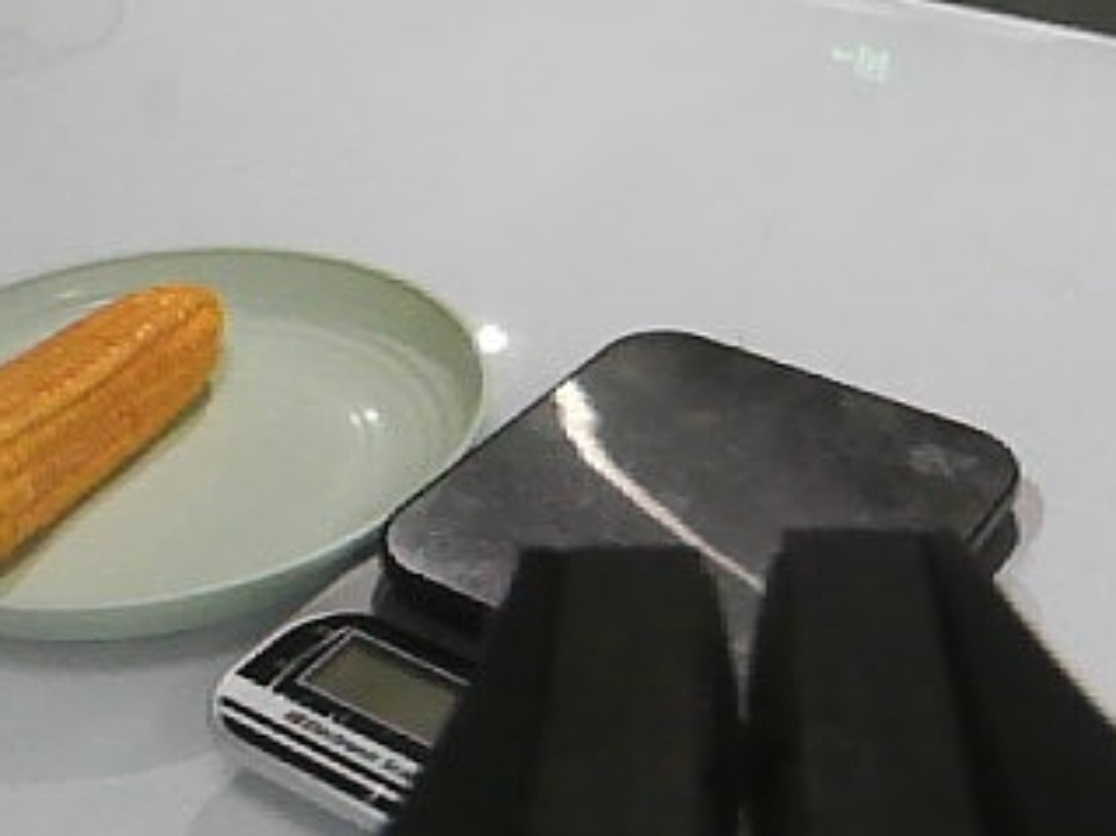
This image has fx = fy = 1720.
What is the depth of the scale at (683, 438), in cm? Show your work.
Real size ≈ 20.9 cm
Edge pixels: (213, 708), (910, 407)
Size in pixels = sqrt((910 - 213)^2 + (708 - 407)^2) = 759 px
Distance = focal length * real size / size in pixels = 1720 * 20.9 / 759 = 47.4 cm
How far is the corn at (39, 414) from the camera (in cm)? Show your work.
Real size ≈ 4.4 cm
Edge pixels: (6, 364), (91, 492)
Size in pixels = sqrt((91 - 6)^2 + (492 - 364)^2) = 154 px
Distance = focal length * real size / size in pixels = 1720 * 4.4 / 154 = 49.1 cm
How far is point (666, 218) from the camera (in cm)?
69.8
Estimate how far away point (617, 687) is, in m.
0.102
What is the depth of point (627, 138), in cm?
76.9
